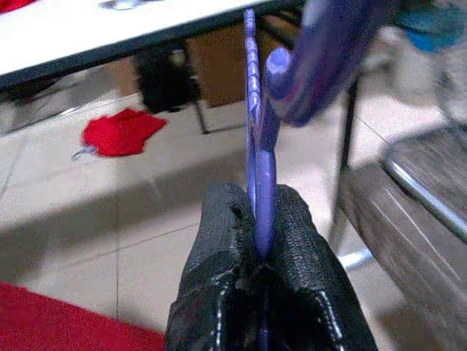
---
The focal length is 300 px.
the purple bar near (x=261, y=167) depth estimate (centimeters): 7
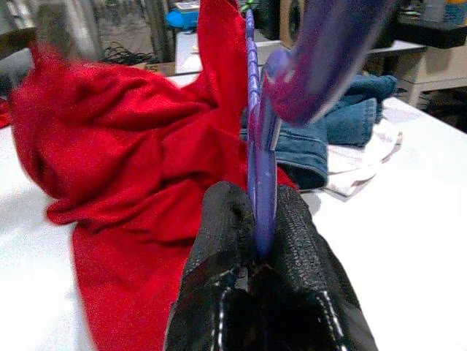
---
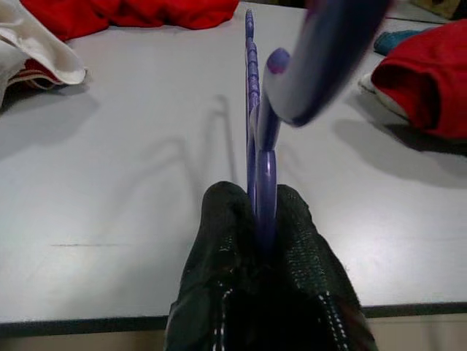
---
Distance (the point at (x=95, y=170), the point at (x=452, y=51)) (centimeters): 32
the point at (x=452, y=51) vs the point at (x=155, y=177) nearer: point at (x=155, y=177)
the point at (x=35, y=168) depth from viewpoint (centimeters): 21
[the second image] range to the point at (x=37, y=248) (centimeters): 28
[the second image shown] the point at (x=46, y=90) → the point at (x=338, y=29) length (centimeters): 25
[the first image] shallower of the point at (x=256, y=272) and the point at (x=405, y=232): point at (x=256, y=272)
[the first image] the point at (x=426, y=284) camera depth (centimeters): 45
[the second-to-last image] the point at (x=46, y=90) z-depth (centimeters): 23
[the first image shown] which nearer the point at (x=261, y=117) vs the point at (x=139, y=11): point at (x=261, y=117)
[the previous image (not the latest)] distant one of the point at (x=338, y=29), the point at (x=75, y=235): point at (x=75, y=235)
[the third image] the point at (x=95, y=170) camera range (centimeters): 21
